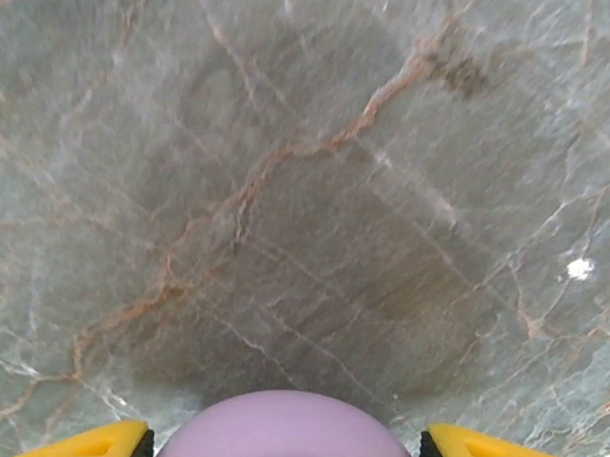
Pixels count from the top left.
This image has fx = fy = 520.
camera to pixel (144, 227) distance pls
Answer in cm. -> 9.6 cm
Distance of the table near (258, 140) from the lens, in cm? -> 9.2 cm
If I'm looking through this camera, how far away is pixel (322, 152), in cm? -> 9.2 cm
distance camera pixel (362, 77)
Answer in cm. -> 8.9 cm
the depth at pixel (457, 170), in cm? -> 9.3 cm
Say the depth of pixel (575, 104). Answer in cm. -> 9.0 cm
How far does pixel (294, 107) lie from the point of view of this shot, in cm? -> 9.1 cm
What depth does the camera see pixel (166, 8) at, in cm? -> 8.7 cm
